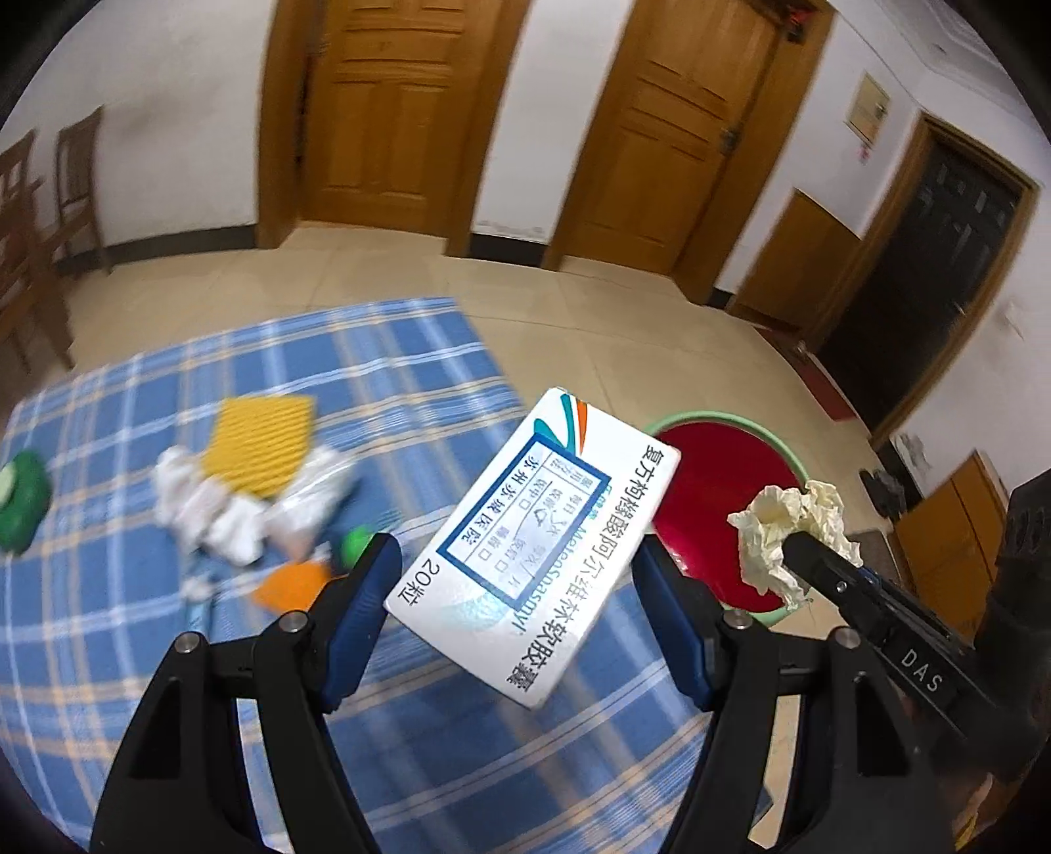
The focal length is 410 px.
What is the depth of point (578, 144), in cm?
131.8
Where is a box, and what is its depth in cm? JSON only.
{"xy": [512, 582], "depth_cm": 10.0}
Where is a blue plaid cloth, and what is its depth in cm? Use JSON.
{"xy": [450, 766], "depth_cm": 15.3}
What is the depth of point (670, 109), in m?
1.356
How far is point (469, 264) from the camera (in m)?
1.631
